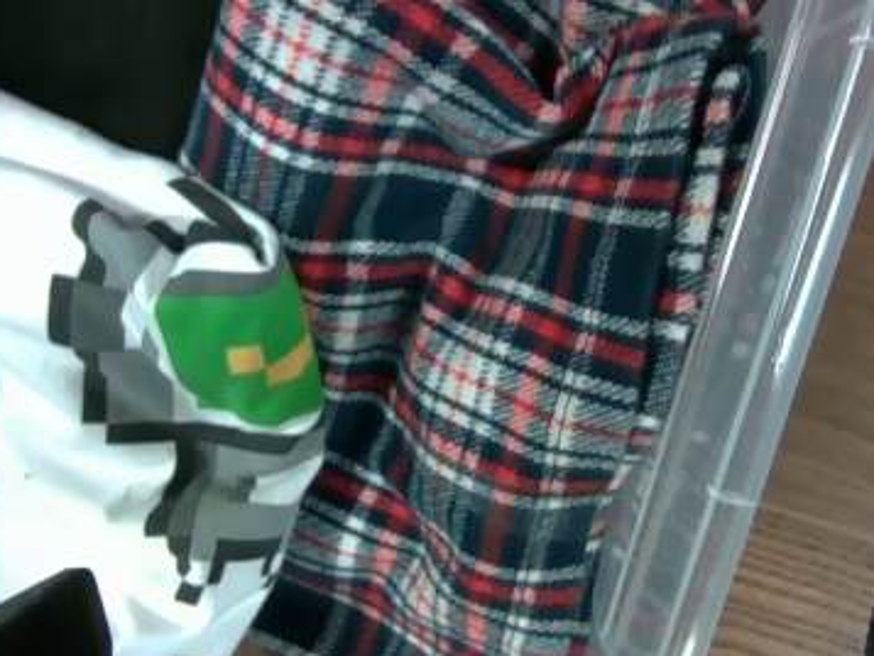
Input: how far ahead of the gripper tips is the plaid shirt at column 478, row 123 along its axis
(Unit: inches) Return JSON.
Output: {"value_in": 5}
